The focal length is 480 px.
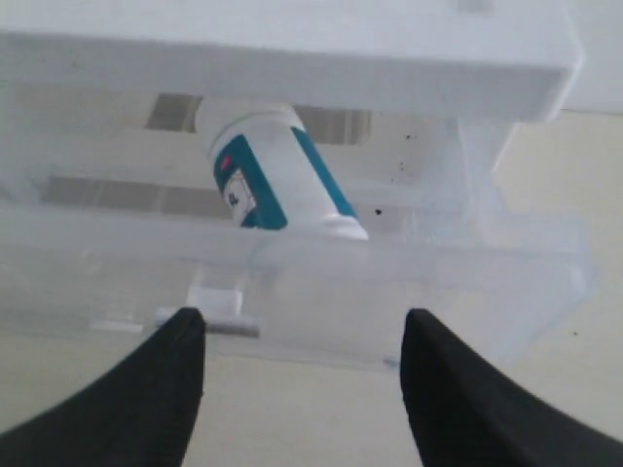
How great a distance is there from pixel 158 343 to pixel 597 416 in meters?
0.294

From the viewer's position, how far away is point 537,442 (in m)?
0.066

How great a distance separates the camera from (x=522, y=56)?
11.5 cm

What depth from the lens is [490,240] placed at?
35.5cm

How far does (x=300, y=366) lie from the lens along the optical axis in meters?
0.306

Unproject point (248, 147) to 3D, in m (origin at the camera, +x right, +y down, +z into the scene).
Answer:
(-0.023, -0.025, 0.180)

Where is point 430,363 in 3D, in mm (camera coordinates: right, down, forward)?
(25, 31, 99)

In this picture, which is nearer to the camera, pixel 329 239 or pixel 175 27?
pixel 175 27

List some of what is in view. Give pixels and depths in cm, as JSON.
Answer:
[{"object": "white bottle", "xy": [277, 170], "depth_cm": 18.4}]

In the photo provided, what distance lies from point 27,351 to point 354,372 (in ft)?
0.691

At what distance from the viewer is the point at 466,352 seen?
0.093 metres

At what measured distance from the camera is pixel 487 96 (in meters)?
0.122

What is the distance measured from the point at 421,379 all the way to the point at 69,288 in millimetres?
240

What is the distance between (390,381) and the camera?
30.0 cm

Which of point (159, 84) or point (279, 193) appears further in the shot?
point (279, 193)

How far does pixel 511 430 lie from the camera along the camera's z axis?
0.228 feet

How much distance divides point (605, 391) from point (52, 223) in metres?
0.326
